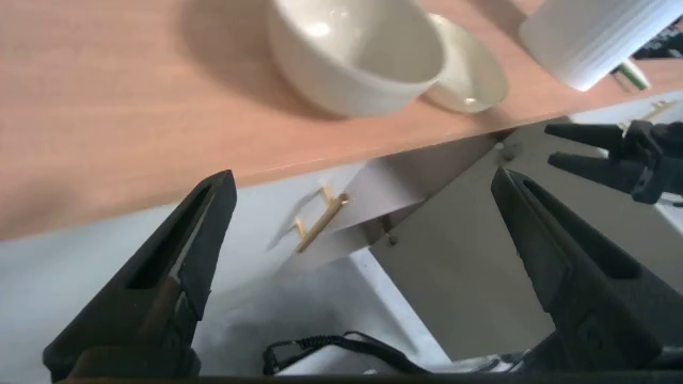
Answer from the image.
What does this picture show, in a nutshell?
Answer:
It shows a robot gripper's view of a wooden kitchen counter with white dishes on it and pale cabinets underneath.
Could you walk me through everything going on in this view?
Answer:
A wooden countertop holds a deep white bowl, a smaller shallow dish and a white ribbed container. Below it are pale cabinets with brass-coloured handles, and one door appears to be open. Black gripper fingers reach in from the bottom of the view, with another dark gripper at the right and a black cable below.
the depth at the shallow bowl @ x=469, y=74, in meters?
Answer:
The shallow bowl @ x=469, y=74 sits about 0.426 m away.
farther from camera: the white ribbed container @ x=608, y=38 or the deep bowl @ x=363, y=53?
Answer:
The white ribbed container, I'd say.
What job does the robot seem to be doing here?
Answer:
Possibly handling dishes or opening a cabinet
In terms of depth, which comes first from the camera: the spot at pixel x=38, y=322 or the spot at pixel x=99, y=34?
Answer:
Closer: the spot at pixel x=99, y=34
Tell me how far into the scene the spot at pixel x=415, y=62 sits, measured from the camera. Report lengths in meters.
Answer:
It's about 0.297 m away.
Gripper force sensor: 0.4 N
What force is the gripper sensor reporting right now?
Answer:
0.4 N
